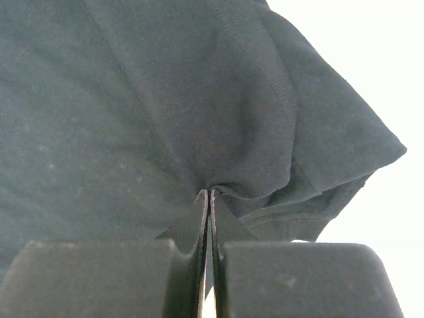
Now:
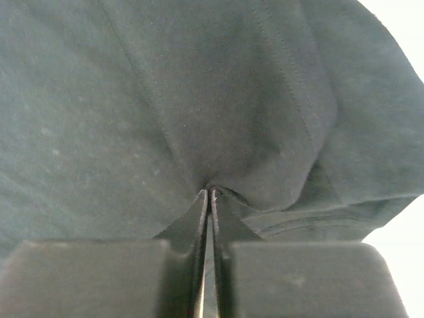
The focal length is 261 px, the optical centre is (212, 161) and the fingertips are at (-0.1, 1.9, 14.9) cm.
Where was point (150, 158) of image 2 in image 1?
[133, 167]
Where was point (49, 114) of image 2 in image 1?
[46, 133]
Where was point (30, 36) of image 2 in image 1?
[32, 70]
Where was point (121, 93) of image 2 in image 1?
[108, 112]
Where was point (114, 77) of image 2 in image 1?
[102, 100]
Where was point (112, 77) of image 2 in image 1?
[101, 99]
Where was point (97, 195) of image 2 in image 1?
[87, 203]
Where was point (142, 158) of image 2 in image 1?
[127, 167]
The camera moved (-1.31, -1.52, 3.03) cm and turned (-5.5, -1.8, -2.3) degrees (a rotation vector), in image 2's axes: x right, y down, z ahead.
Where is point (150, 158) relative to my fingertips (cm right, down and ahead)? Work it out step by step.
In image 1: (133, 167)
Lens distortion: small
Without the rotation = (133, 167) rotated by (5.5, 1.8, 2.3) degrees = (142, 139)
Parallax in y = 139 − 158 = -19 px
Pixels from centre = 139 − 161 = -22 px
Depth = (focal length × move down − pixels from centre × move ahead) / parallax = (261 × (-1.52) − (-22) × 3.03) / (-19) = (-396.72 − (-66.66)) / (-19) = -330.06 / (-19) = 17.4 cm
Right of the camera = (x − centre x) × depth / focal length = (150 − 212) × 17.4 / 261 = -4.1 cm
Down from the camera = (y − centre y) × depth / focal length = (158 − 161) × 17.4 / 261 = -0.2 cm
From the fingertips = (right, down, depth) − fingertips = (-4.1, -0.2, 17.4) − (-0.1, 1.9, 14.9) = (-4.0, -2.1, 2.5) cm
Between the fingers? no
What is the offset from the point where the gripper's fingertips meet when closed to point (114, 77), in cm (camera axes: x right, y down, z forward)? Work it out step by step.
In image 1: (102, 100)
Lens distortion: small
Without the rotation = (102, 100) rotated by (5.5, 1.8, 2.3) degrees = (112, 70)
Parallax in y = 70 − 77 = -7 px, too small to triangulate
Depth by eye ≈ 15.4 cm
Right of the camera = (x − centre x) × depth / focal length = (114 − 212) × 15.4 / 261 = -5.8 cm
Down from the camera = (y − centre y) × depth / focal length = (77 − 161) × 15.4 / 261 = -5.0 cm
From the fingertips = (right, down, depth) − fingertips = (-5.8, -5.0, 15.4) − (-0.1, 1.9, 14.9) = (-5.7, -6.9, 0.5) cm
Between the fingers? no
